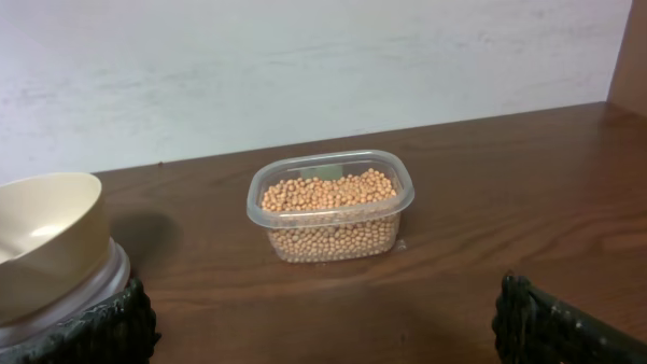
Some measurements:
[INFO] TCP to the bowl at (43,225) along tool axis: 25.1 cm
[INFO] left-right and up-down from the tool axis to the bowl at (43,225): Left 29.9 cm / down 11.7 cm
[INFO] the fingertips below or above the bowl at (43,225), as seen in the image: Below
